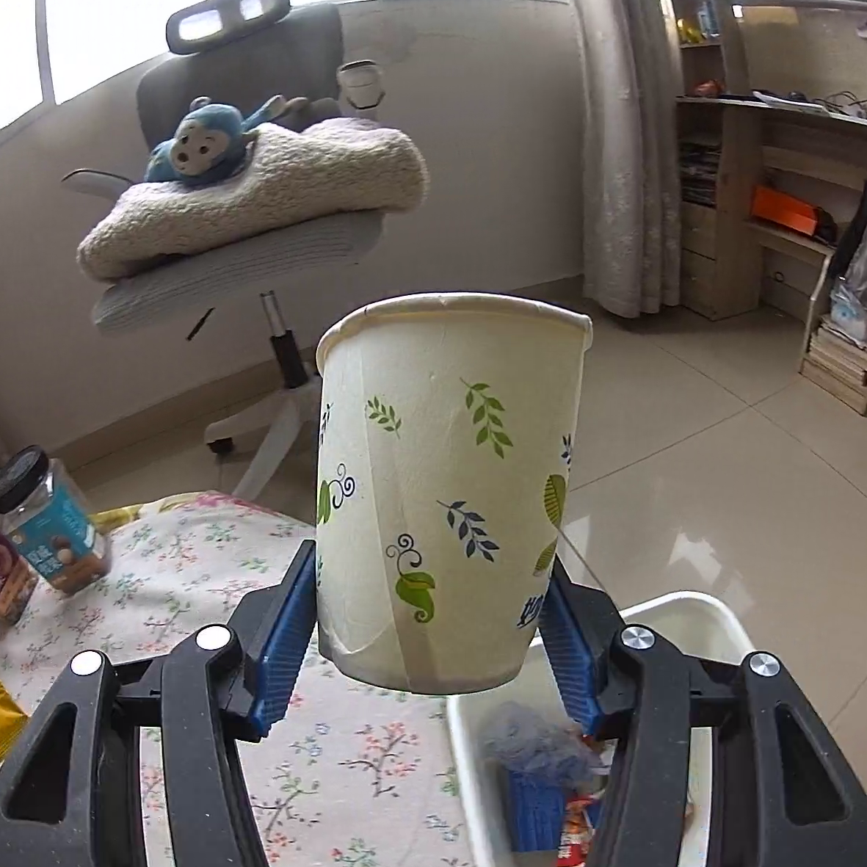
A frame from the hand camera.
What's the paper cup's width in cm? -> 5.5cm
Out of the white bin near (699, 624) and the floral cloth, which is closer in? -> the floral cloth
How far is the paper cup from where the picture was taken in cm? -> 8.4cm
